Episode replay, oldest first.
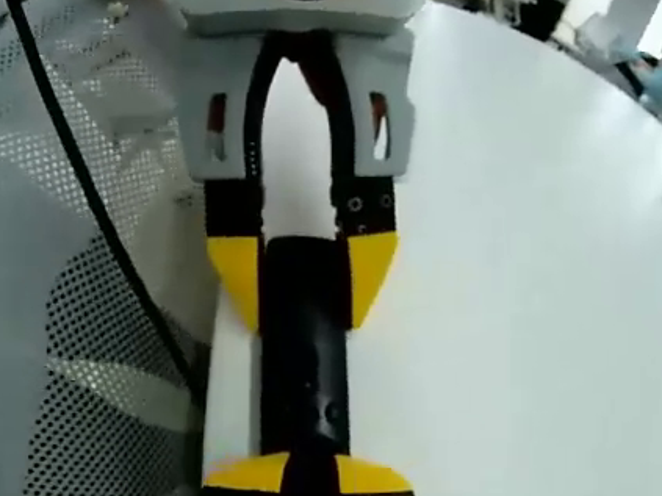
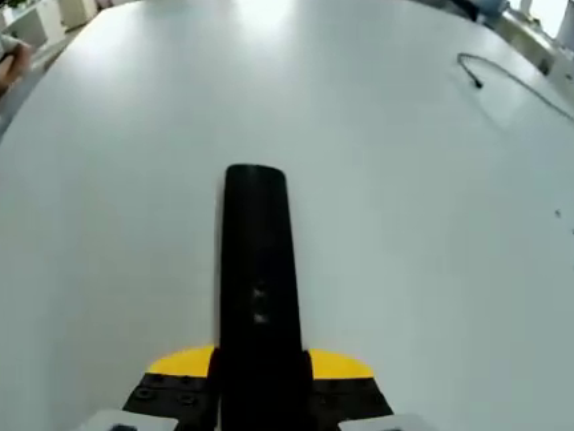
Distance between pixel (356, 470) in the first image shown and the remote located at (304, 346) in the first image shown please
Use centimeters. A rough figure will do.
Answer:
About 6 centimetres
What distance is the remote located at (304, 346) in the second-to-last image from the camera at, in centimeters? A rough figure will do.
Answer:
About 13 centimetres
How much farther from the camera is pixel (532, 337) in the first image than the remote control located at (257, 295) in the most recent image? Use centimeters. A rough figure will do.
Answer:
5 centimetres
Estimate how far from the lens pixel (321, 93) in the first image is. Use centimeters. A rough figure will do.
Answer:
About 12 centimetres
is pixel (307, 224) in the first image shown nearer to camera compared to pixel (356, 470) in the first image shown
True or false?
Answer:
False
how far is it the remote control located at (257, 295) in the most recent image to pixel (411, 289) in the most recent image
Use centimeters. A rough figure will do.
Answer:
About 9 centimetres
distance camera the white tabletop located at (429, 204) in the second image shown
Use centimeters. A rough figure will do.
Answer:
About 18 centimetres
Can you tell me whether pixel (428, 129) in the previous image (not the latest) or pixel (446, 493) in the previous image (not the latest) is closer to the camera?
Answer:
Pixel (446, 493) in the previous image (not the latest)
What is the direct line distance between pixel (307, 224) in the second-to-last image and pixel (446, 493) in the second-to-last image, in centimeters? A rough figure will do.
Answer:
About 16 centimetres
